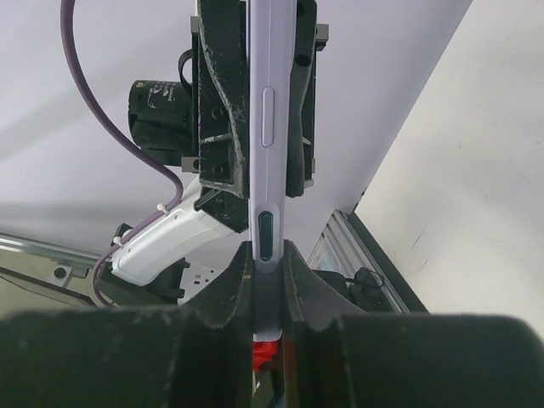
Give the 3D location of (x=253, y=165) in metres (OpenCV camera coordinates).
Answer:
(-0.006, -0.014, 0.108)

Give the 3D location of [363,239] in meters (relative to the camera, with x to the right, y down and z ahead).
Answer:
(0.187, 0.063, 0.685)

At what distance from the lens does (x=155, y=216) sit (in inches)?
14.95

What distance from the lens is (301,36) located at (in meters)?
0.164

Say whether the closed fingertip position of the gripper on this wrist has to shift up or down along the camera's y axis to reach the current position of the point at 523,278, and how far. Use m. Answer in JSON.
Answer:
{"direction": "down", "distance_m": 0.061}

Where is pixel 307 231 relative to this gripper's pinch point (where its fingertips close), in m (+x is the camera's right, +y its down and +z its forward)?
(0.089, 0.041, 0.702)

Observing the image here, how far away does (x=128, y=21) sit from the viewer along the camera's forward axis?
57.4 centimetres

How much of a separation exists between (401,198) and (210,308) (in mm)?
585

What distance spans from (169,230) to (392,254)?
1.304 ft

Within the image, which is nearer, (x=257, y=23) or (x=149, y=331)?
(x=149, y=331)

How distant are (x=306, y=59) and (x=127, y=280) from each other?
1.197 ft

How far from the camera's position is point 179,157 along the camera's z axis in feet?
0.929

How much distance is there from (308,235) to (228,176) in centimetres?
69.5

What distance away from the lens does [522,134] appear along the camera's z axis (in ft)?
1.369

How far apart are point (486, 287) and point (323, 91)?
47.3cm

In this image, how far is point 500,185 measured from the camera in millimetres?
426

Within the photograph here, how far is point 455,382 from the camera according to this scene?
1.16 inches

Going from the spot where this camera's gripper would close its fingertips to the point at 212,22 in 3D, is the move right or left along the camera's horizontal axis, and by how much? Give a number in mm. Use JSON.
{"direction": "left", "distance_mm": 28}

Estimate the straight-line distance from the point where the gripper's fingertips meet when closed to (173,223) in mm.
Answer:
233

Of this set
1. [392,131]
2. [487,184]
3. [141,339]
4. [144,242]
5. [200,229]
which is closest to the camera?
[141,339]

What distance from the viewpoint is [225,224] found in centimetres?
34.2

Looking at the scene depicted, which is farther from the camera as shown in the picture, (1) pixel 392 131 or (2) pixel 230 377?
(1) pixel 392 131

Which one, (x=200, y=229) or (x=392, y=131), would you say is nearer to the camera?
(x=200, y=229)

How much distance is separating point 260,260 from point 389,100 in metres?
0.704

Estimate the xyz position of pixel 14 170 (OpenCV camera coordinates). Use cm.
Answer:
(-52.6, -7.8, 66.7)

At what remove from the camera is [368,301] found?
1.798 ft

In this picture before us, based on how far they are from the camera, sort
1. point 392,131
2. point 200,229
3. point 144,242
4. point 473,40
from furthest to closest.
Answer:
1. point 392,131
2. point 473,40
3. point 144,242
4. point 200,229
